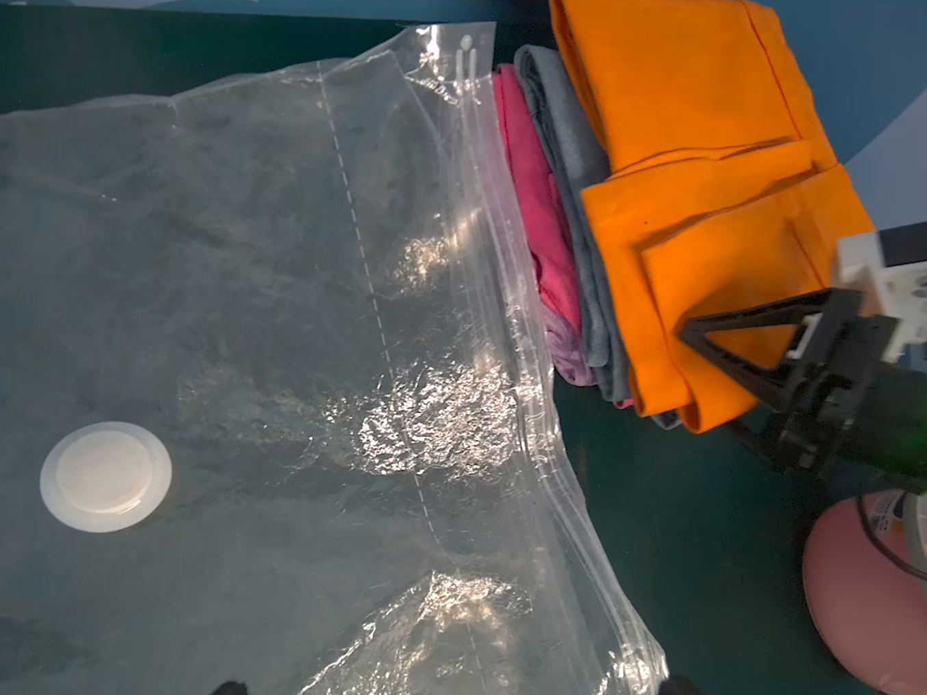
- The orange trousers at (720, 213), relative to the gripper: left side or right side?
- Right!
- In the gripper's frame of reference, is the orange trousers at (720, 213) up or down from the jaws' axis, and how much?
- It's 2.3 in up.
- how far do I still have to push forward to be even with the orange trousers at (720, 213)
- Still 10.4 in.
